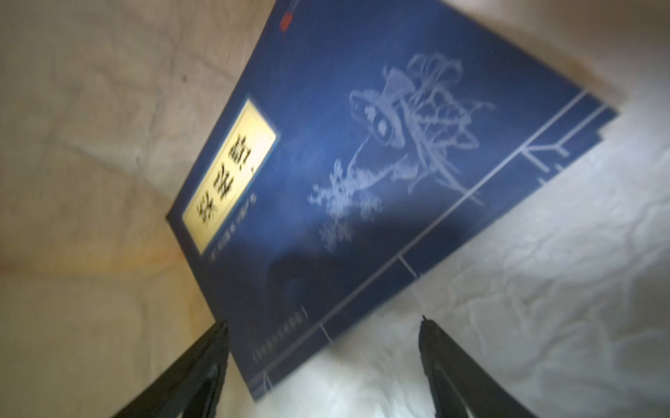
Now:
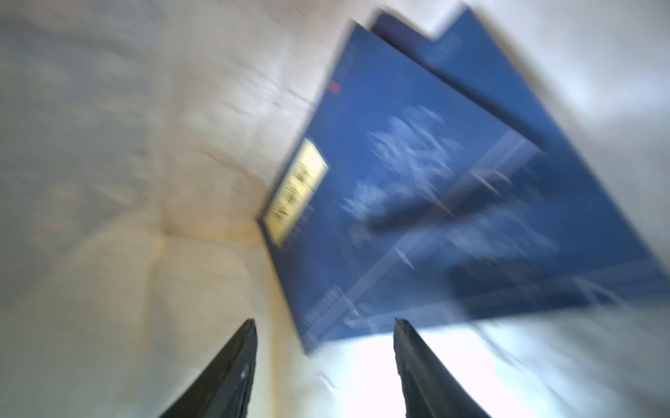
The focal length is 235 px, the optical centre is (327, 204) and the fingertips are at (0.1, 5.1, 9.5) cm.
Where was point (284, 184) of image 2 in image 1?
[210, 169]
